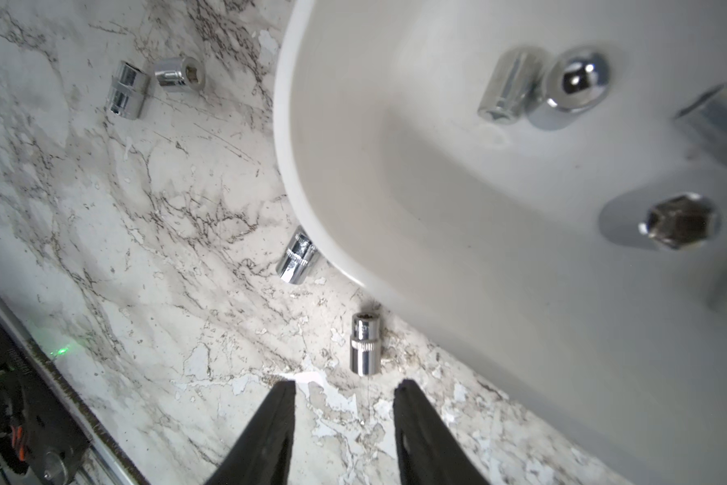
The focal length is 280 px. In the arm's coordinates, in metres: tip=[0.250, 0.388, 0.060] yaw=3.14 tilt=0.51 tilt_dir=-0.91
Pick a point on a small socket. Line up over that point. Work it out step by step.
Small socket: pixel (363, 343)
Going straight down, the gripper lands at: (364, 350)
Gap right in the image ~ -0.001 m
Gap up in the image ~ 0.003 m
Image right, in the arm's axes = (cos(yaw), sin(yaw)) = (cos(3.14), sin(3.14)) = (-1.000, 0.002)
Image up, in the arm's axes = (-sin(yaw), cos(yaw)) = (-0.002, -1.000)
Move = gap right * image right + gap up * image up = -0.001 * (-1.000, 0.002) + 0.003 * (-0.002, -1.000) = (0.001, -0.003) m
Goal = tip + move = (0.250, 0.388) + (0.001, -0.003) = (0.251, 0.385) m
Length of the move = sqrt(0.001**2 + (-0.003)**2) = 0.003 m
Already lined up (within 0.02 m)? 0.003 < 0.02, so yes
